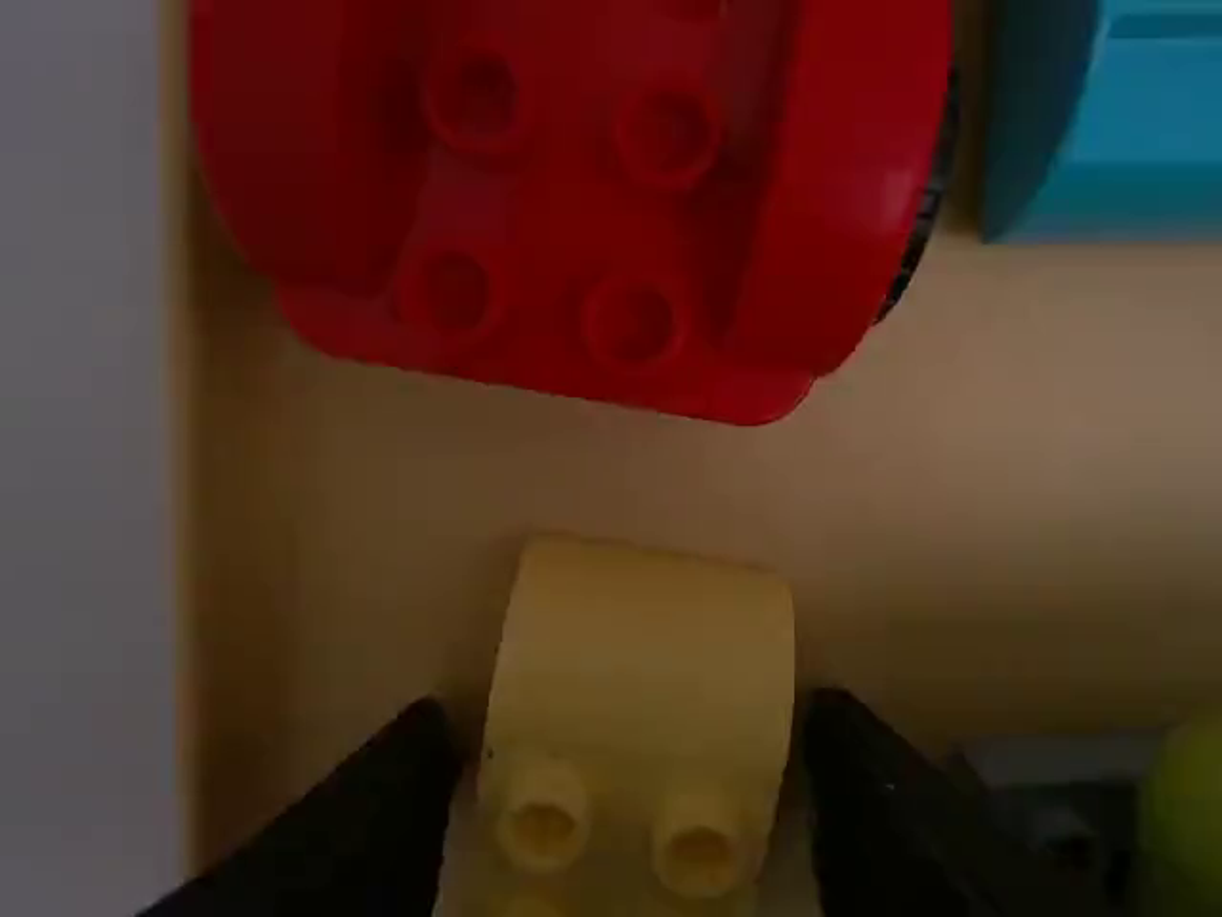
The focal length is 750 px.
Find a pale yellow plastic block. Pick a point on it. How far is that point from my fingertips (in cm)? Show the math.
Where the fingertips would meet: pixel (631, 736), depth ~ 9.5 cm
Pale yellow plastic block: pixel (640, 660), depth ~ 7.9 cm
Forward = object depth - fingertip depth = 7.9 - 9.5 = -1.6 cm
Right of the fingertips ~ 0.1 cm
Down from the fingertips ~ -1.4 cm
Straight-line distance = sqrt(forward**2 + right**2 + down**2) = sqrt((-1.6)**2 + 0.1**2 + (-1.4)**2) = 2.1 cm
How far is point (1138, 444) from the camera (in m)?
0.088
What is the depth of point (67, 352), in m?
0.093
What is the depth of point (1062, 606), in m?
0.093
